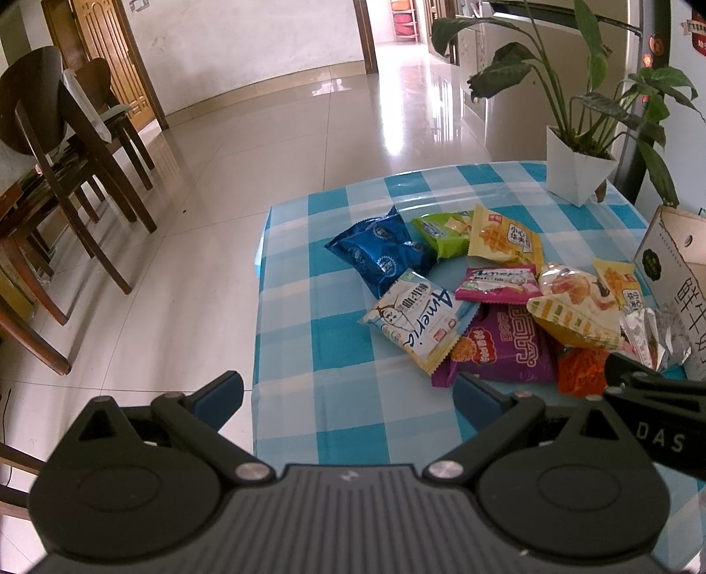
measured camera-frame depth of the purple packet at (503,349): 223 mm
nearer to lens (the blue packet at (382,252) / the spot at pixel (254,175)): The blue packet at (382,252)
